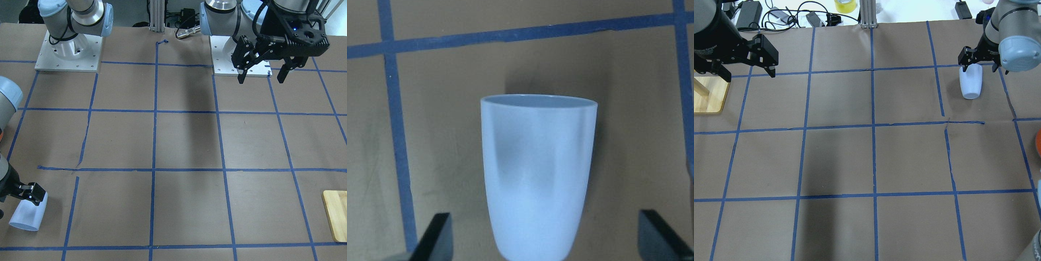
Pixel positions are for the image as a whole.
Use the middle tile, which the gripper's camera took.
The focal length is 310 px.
> What do the fingertips have to move, sideways, up/down and forward/back, to reach the cup at pixel <538, 172>?
left by 0.001 m, then up by 0.016 m, then forward by 0.027 m
